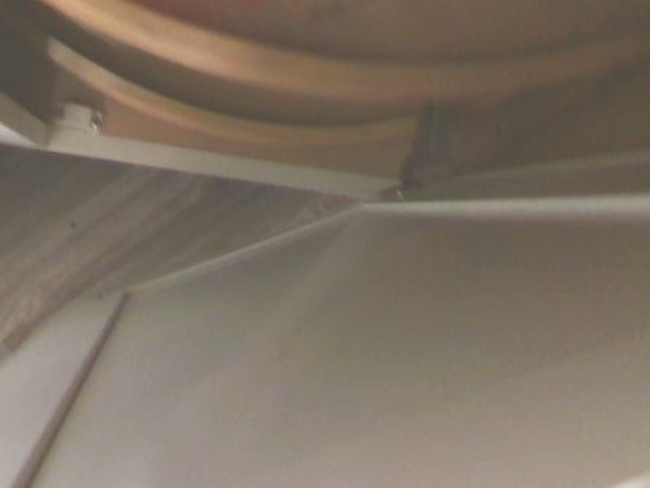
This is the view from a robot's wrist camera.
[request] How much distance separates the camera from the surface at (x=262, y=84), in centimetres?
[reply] About 44.3 cm from the camera.
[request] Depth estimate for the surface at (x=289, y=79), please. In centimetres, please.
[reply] Close to 43.4 cm.
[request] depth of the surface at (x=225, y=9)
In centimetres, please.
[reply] Depth: 45.3 cm.
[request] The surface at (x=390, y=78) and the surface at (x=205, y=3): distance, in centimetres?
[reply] About 10.2 cm.
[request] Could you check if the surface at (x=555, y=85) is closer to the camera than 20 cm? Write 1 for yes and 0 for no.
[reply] 0
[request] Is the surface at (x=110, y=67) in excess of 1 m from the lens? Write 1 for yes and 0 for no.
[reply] 0
